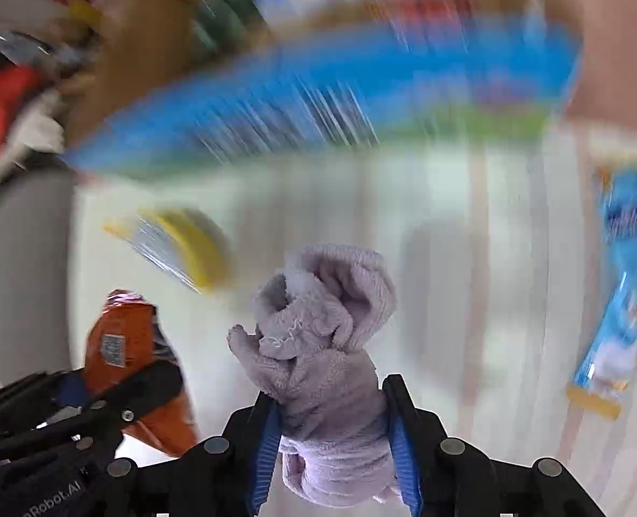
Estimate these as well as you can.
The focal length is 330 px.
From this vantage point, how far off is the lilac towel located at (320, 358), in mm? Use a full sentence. The camera is 100 millimetres from the lilac towel located at (320, 358).
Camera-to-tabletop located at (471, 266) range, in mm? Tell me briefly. Looks like 199 millimetres.
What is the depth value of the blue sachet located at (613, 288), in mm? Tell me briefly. Depth: 157 millimetres.
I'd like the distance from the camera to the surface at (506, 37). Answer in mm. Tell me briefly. Its depth is about 109 millimetres.
